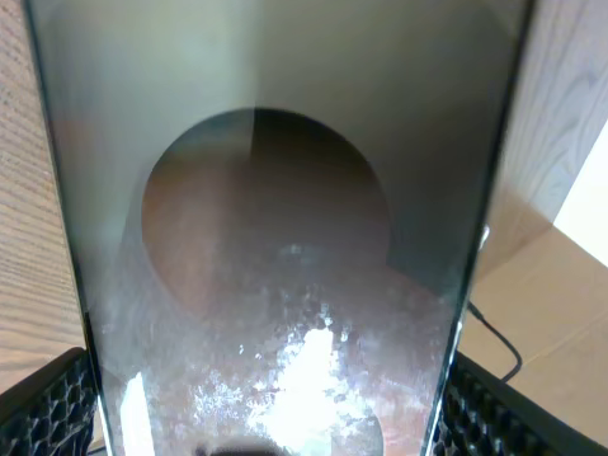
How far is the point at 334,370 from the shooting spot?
89 mm

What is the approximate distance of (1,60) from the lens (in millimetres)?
118

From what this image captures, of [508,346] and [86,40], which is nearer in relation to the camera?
[86,40]

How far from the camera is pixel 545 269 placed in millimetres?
855

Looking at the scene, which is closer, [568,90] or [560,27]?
[560,27]

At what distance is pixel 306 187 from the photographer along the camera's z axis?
7.5cm

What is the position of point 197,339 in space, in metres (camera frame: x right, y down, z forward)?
(-0.023, 0.023, 0.085)

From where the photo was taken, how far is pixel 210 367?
3.45 inches

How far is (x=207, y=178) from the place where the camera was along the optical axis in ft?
0.242

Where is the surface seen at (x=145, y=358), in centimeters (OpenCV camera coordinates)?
(-3.4, 2.8, 8.6)

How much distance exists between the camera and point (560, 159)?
554 mm

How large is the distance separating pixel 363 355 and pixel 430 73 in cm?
5.6

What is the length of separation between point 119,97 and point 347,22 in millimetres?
39

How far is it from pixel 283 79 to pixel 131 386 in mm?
72

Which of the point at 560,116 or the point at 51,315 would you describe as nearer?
the point at 51,315

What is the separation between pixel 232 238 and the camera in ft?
0.255

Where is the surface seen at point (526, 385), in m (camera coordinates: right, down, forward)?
(0.400, 0.286, 0.781)

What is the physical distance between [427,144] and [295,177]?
24 millimetres

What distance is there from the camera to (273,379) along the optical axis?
0.294ft

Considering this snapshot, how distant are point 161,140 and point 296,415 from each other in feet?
0.218

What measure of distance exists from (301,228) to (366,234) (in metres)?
0.012

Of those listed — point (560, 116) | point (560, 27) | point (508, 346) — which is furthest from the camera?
point (508, 346)

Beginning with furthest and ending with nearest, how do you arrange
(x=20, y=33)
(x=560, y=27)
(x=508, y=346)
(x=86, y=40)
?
(x=508, y=346) > (x=560, y=27) > (x=20, y=33) > (x=86, y=40)
